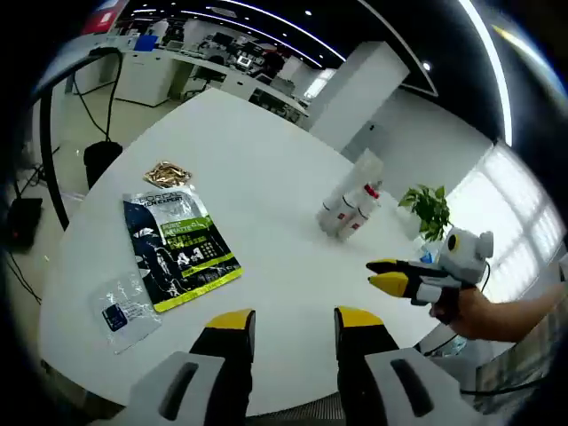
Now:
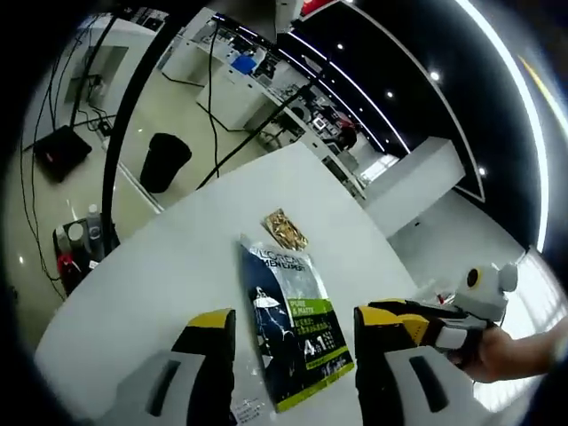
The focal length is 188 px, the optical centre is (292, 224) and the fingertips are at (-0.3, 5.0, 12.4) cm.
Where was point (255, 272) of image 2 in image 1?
[134, 215]
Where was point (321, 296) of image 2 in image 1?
[201, 215]
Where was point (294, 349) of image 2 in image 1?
[168, 261]
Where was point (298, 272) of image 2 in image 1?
[174, 202]
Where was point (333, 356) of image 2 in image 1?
[213, 263]
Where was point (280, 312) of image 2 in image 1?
[153, 236]
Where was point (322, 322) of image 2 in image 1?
[200, 236]
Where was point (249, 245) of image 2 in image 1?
[131, 198]
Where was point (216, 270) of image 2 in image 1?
[108, 225]
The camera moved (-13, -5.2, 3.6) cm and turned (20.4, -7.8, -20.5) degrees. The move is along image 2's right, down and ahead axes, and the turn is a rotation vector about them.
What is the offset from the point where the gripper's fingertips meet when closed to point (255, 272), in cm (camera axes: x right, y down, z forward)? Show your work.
Same point in image 1: (134, 215)
Lens distortion: too large to triangulate
Estimated depth ≈ 16.1 cm
Right of the camera ≈ -3.3 cm
Down from the camera ≈ 4.3 cm
From the fingertips = (right, down, depth) − fingertips = (-3.3, 4.3, 16.1) − (-0.3, 5.0, 12.4) = (-3.0, -0.7, 3.7) cm
Would the fingertips close on that exact spot? no
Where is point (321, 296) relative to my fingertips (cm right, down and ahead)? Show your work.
Same point in image 1: (201, 215)
Lens distortion: too large to triangulate
Estimated depth ≈ 21.6 cm
Right of the camera ≈ 3.6 cm
Down from the camera ≈ 8.8 cm
From the fingertips = (right, down, depth) − fingertips = (3.6, 8.8, 21.6) − (-0.3, 5.0, 12.4) = (3.9, 3.8, 9.2) cm
Would the fingertips close on that exact spot? no
